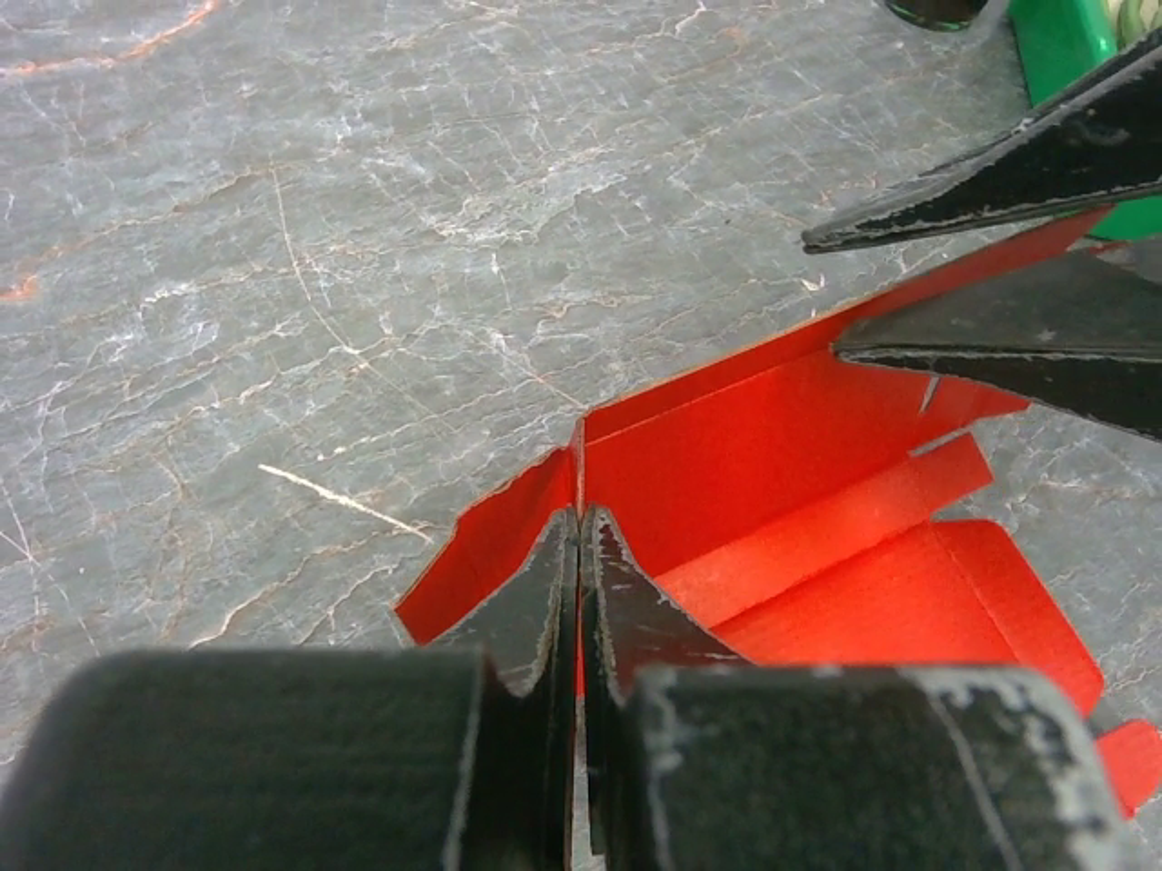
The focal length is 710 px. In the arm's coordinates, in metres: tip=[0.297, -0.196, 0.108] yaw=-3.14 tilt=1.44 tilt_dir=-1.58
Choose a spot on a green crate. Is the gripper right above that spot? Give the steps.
Green crate: pixel (1066, 37)
Where the gripper would land: (560, 658)
Error right in the image ≈ 0.257 m
Error up in the image ≈ 0.313 m
Image right, in the arm's axes = (cos(yaw), sin(yaw)) = (cos(-3.14), sin(-3.14)) = (-1.000, -0.002)
Image up, in the arm's axes = (-sin(yaw), cos(yaw)) = (0.002, -1.000)
Move = error right × image right + error up × image up = 0.257 × (-1.000, -0.002) + 0.313 × (0.002, -1.000) = (-0.256, -0.314) m
Target = tip + move = (0.297, -0.196) + (-0.256, -0.314) = (0.041, -0.510) m
Distance to move = √((-0.256)² + (-0.314)²) = 0.405 m
Lined up (within 0.02 m)? 0.405 ≥ 0.02, so no
